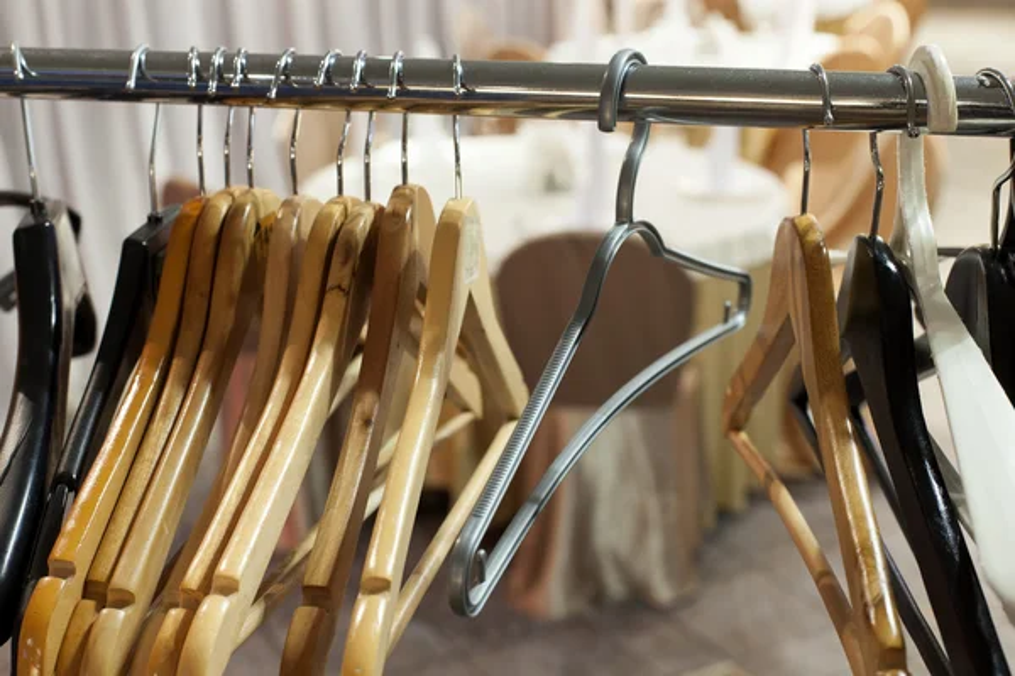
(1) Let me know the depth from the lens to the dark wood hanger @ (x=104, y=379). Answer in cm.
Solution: I'd estimate 67.2 cm.
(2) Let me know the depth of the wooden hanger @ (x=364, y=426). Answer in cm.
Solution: I'd estimate 62.6 cm.
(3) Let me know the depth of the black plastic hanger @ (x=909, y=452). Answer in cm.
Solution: I'd estimate 58.7 cm.
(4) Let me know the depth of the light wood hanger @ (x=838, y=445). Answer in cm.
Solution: I'd estimate 60.4 cm.
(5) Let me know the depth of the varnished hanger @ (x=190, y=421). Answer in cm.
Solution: I'd estimate 65.0 cm.
